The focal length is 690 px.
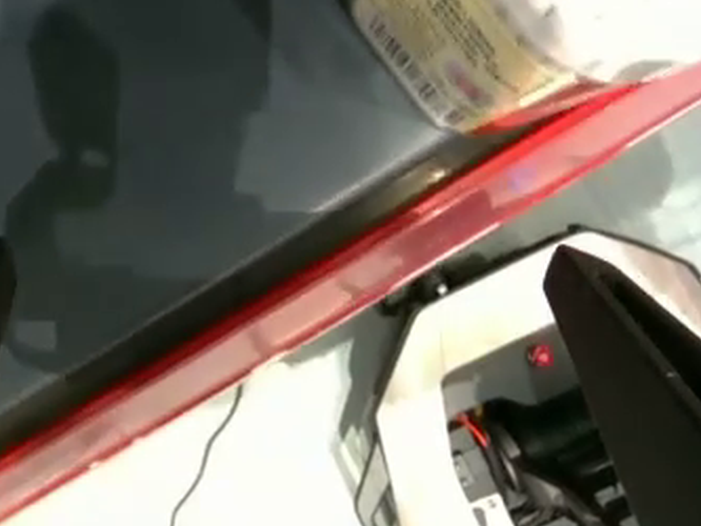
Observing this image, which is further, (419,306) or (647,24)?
(419,306)

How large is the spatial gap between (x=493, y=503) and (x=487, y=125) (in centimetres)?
87.7

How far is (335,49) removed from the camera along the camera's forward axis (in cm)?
17.2

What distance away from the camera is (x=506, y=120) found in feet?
0.532

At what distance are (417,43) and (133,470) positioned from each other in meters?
1.059

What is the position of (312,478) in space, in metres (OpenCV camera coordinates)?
(-0.063, 0.356, 1.125)

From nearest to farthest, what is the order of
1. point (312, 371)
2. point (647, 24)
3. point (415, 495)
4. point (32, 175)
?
point (647, 24) < point (32, 175) < point (415, 495) < point (312, 371)

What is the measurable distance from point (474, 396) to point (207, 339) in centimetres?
78.9

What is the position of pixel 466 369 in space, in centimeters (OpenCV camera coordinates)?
(14.4, 13.8, 91.5)

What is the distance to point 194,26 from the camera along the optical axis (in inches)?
6.64

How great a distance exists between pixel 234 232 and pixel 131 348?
0.040 meters

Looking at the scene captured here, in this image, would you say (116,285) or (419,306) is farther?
(419,306)

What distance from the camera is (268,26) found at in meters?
0.171

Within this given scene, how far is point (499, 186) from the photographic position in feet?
0.611

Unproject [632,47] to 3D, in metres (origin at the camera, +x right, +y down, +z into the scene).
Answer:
(0.038, -0.030, 0.105)

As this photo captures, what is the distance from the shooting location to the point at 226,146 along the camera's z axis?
17.0 cm

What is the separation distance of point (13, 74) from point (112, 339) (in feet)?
0.233

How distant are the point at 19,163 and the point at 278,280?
2.84 inches

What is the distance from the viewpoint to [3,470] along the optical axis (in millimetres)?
169

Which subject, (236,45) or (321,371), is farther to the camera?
(321,371)

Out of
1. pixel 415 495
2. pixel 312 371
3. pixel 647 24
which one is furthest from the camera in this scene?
pixel 312 371

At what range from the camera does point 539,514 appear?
962 millimetres

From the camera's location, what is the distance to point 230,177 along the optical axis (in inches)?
6.72
